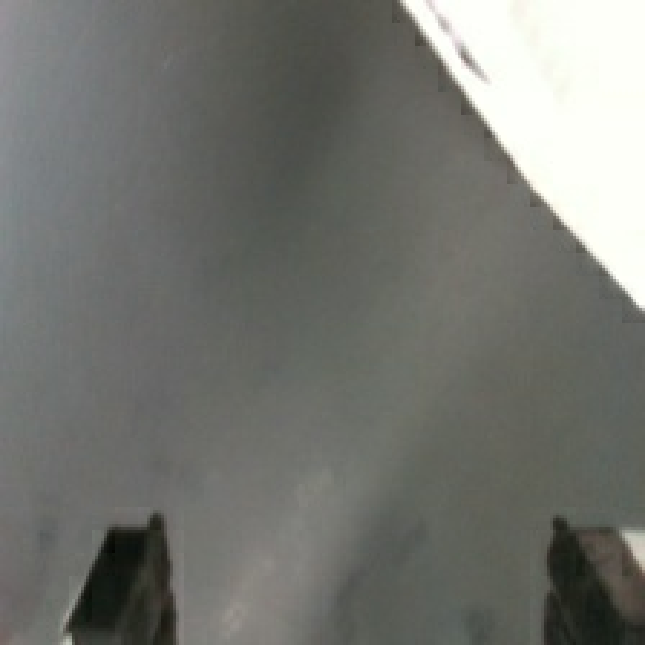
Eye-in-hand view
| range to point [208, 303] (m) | 0.126 |
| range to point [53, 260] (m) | 0.114 |
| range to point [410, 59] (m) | 0.116 |
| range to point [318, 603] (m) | 0.165 |
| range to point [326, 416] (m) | 0.143 |
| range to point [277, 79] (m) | 0.112 |
